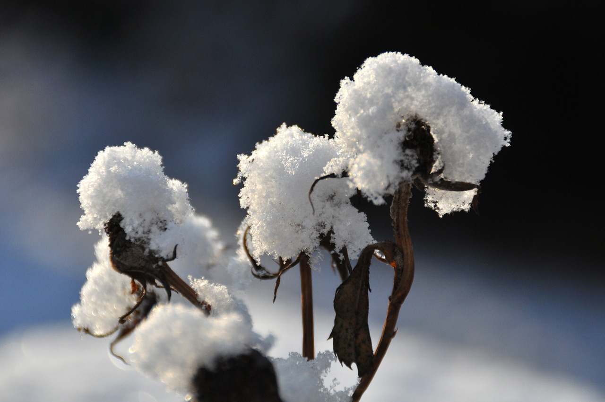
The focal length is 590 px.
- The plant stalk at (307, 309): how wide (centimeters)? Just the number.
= 0.3
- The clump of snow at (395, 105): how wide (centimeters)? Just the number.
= 3.5
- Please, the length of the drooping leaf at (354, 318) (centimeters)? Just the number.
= 2.9
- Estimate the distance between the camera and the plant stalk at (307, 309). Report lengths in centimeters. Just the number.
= 16.2
